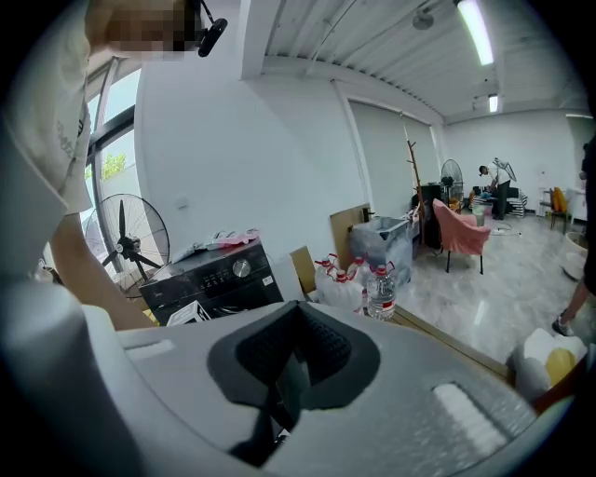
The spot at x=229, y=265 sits 0.49 m from the camera.
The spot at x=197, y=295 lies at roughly 0.45 m from the camera.
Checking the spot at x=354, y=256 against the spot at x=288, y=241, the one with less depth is the spot at x=288, y=241.
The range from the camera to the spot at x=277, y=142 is 1.17 m.
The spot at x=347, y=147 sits 1.43 m from the camera.
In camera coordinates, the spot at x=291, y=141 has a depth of 1.21 m.
